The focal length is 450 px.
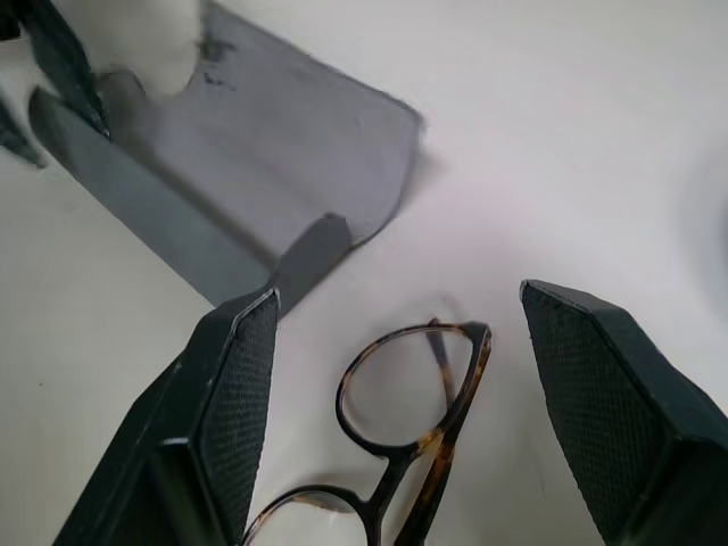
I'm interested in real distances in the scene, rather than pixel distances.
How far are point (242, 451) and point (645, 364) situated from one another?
0.06 m

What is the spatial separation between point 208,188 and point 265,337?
6.06 inches

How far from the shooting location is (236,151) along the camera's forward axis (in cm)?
23.6

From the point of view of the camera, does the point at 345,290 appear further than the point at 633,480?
Yes

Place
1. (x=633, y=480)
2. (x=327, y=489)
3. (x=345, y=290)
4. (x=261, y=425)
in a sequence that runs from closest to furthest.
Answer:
(x=633, y=480)
(x=261, y=425)
(x=327, y=489)
(x=345, y=290)

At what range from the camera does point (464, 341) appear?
0.17 meters

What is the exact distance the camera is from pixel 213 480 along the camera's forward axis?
6.1 centimetres

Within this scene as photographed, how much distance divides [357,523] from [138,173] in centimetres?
16.1

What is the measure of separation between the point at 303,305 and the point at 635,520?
5.43 inches

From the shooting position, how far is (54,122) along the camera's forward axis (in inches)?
8.50

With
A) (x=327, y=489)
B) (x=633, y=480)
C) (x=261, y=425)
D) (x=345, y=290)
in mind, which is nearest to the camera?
(x=633, y=480)

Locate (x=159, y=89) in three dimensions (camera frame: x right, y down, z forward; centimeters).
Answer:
(-11.7, -10.9, 26.4)

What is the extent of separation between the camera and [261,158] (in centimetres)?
23.3

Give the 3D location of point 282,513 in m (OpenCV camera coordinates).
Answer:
(-0.024, 0.076, 0.141)

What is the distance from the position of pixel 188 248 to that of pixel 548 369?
13.9 cm

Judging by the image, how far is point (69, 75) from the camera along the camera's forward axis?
8.32 inches

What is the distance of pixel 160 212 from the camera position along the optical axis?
7.20 inches

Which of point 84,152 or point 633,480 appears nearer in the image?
point 633,480

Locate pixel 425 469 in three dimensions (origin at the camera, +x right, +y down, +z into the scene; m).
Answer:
(0.022, 0.064, 0.146)

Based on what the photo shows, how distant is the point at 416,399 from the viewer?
16.0cm

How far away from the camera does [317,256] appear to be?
183mm

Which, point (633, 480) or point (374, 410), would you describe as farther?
point (374, 410)

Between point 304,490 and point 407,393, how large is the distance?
0.156 ft
